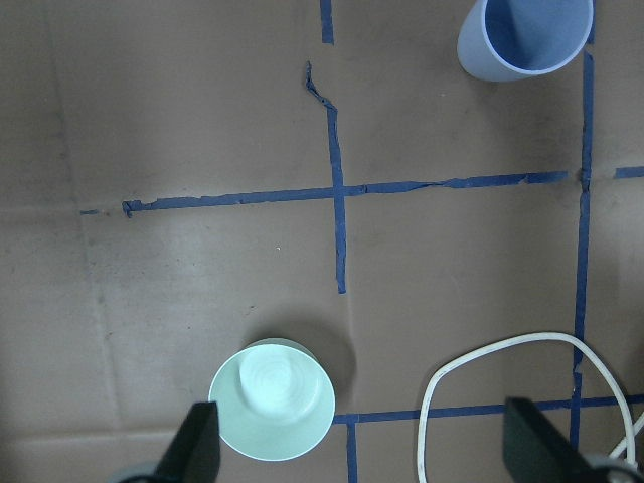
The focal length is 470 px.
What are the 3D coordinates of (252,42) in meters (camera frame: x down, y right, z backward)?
(-0.175, -0.068, -0.416)

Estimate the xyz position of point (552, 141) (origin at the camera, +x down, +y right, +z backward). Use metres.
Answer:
(-0.091, 0.211, -0.435)

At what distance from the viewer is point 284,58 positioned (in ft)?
1.376

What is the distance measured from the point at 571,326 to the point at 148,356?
0.428m

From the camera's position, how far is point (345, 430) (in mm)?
488

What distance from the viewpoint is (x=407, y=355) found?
0.473 m

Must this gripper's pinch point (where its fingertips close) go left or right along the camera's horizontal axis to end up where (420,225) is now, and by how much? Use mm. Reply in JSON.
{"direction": "right", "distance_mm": 78}

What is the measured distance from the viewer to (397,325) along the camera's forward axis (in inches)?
18.39

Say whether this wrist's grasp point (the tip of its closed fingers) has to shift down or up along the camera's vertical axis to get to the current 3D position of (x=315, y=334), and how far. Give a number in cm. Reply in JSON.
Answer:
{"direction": "down", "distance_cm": 3.7}

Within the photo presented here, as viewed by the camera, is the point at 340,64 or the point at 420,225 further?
the point at 420,225

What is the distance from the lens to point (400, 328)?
0.468 metres

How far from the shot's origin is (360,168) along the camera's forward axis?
0.438 metres

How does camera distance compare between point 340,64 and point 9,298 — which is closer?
point 340,64

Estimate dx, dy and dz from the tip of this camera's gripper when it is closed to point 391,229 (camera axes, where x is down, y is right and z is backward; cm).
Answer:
(-6.8, 5.1, -28.9)

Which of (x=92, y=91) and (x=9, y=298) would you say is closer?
(x=92, y=91)

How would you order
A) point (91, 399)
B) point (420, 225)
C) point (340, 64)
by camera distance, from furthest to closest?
point (91, 399) → point (420, 225) → point (340, 64)

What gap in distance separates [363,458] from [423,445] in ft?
0.211

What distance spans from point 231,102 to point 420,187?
192mm

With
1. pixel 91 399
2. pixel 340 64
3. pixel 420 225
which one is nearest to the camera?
pixel 340 64

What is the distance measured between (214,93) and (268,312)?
21.5 centimetres

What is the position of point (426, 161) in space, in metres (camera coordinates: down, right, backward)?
(-0.072, 0.092, -0.437)

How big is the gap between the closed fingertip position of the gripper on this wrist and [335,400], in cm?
34.0

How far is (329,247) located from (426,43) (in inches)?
8.11

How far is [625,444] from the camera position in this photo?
0.486m

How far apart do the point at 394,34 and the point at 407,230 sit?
17.9cm

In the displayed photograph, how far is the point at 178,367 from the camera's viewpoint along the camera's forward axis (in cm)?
47.4

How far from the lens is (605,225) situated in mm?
450
